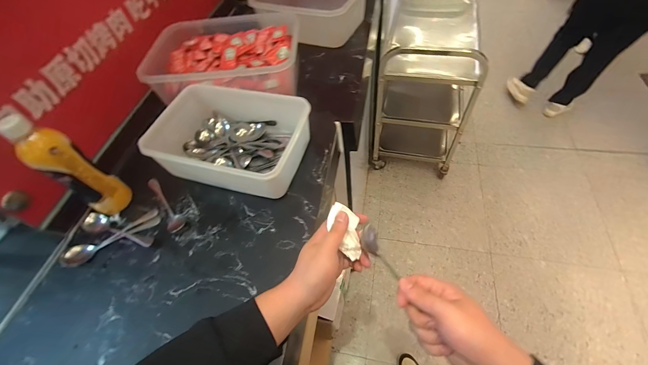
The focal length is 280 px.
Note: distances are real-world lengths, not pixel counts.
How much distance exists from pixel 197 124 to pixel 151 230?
25.0cm

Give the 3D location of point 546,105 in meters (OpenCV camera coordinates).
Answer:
(1.739, -0.603, 2.218)

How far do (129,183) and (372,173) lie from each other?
1.575m

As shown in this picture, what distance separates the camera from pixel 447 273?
5.147ft

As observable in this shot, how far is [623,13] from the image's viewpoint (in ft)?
5.477

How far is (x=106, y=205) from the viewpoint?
545mm

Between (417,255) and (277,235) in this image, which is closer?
(277,235)

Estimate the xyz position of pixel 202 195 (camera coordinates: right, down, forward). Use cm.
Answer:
(-24.5, 2.6, 57.2)

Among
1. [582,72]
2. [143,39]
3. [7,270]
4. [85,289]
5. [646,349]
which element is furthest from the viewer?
[582,72]

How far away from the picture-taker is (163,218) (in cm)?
54.6

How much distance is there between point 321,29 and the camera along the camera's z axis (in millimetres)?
752

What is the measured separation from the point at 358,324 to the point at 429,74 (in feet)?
4.296

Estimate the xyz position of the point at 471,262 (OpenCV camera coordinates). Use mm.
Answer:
(827, 448, 1594)

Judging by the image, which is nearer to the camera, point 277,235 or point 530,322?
point 277,235

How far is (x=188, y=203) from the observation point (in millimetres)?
555

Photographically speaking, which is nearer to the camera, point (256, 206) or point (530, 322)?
point (256, 206)

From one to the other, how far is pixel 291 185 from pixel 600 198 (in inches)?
87.52

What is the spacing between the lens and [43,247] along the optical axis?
2.000ft

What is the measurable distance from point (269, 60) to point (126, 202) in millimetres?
438

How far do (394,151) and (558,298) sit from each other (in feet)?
4.066

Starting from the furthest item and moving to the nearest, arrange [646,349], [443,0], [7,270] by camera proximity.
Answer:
[443,0], [646,349], [7,270]

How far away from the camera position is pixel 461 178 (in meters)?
1.934

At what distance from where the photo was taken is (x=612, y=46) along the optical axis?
5.919ft
